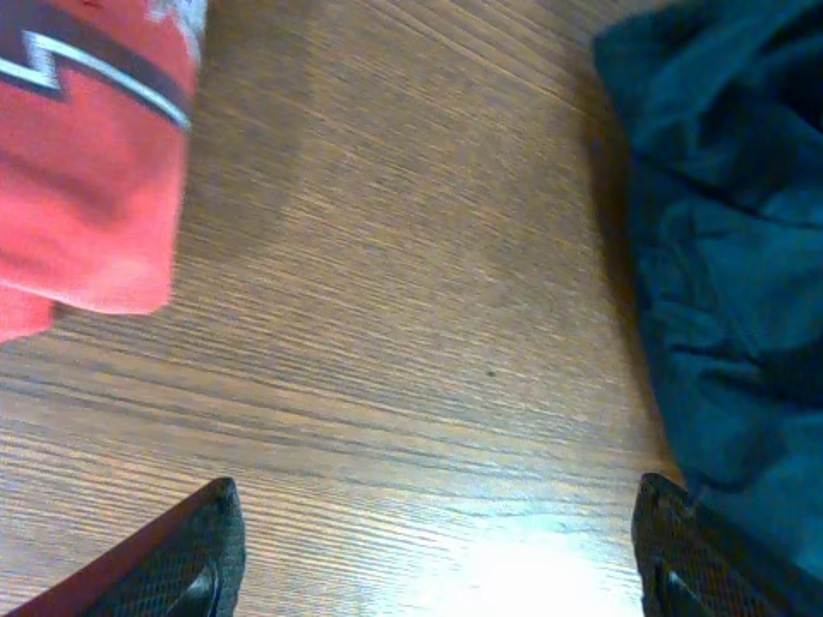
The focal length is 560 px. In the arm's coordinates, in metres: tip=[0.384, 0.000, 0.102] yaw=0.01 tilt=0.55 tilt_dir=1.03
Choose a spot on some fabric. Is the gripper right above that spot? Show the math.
Fabric: pixel (804, 103)
Spot straight below the gripper: (342, 402)
Error right in the image ≈ 0.153 m
Error up in the image ≈ 0.109 m
Image right, in the arm's axes = (cos(yaw), sin(yaw)) = (cos(0.01), sin(0.01)) = (1.000, 0.010)
Image up, in the arm's axes = (-sin(yaw), cos(yaw)) = (-0.010, 1.000)
Move = error right × image right + error up × image up = 0.153 × (1.000, 0.010) + 0.109 × (-0.010, 1.000) = (0.152, 0.111) m
Goal = tip + move = (0.384, 0.000) + (0.152, 0.111) = (0.536, 0.111) m
Distance to move = √(0.152² + 0.111²) = 0.188 m
Lined up (within 0.02 m)? 0.188 ≥ 0.02, so no
